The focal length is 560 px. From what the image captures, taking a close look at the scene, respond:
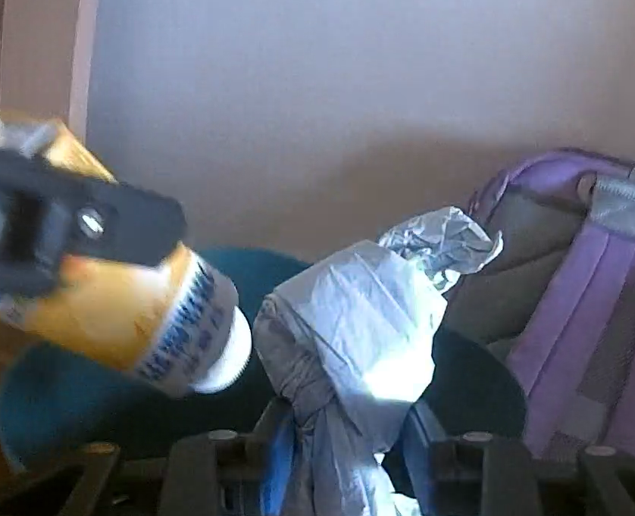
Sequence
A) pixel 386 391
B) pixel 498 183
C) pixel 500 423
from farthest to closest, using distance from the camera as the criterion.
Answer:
pixel 498 183
pixel 500 423
pixel 386 391

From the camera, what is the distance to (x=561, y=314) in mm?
398

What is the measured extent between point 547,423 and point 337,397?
34.6 centimetres

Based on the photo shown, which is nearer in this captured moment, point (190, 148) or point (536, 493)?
point (536, 493)

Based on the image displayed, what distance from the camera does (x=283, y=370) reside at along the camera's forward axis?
0.423 ft

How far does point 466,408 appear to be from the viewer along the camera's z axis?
29.2cm

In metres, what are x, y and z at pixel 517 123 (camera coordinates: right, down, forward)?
(0.187, -0.127, 0.500)

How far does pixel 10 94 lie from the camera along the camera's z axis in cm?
59.6

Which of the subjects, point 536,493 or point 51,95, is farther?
point 51,95

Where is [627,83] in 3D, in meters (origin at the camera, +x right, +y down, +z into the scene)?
(0.276, -0.160, 0.441)

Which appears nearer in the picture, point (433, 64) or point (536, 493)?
point (536, 493)

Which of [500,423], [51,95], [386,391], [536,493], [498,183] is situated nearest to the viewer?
[536,493]

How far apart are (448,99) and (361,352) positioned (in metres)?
0.450

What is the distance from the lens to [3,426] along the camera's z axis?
0.637 ft

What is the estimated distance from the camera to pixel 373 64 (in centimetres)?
53.9

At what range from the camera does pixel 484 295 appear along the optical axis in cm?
45.0

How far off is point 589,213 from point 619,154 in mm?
99

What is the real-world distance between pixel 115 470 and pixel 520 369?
0.368 metres

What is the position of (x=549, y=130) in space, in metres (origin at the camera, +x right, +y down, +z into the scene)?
(0.215, -0.120, 0.489)

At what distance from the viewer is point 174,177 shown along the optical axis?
2.273ft

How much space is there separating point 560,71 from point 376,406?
0.451m

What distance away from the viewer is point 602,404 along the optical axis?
39.9 centimetres

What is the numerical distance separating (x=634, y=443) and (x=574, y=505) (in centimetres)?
36.9
